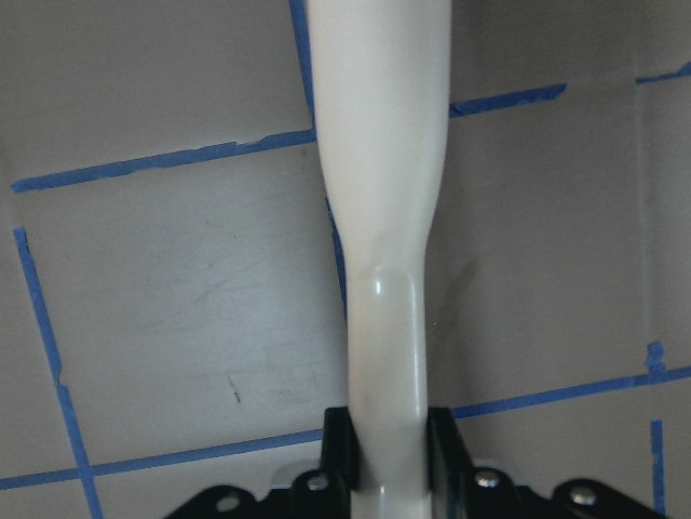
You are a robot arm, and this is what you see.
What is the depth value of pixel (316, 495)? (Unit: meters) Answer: 0.109 meters
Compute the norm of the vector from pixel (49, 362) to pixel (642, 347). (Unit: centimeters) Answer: 48.4 centimeters
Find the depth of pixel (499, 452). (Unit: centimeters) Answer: 42.7 centimeters
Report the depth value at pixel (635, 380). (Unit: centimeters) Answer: 41.8 centimeters
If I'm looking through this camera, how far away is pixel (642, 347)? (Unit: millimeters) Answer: 412 millimeters
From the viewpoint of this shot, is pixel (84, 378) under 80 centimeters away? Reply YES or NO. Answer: YES
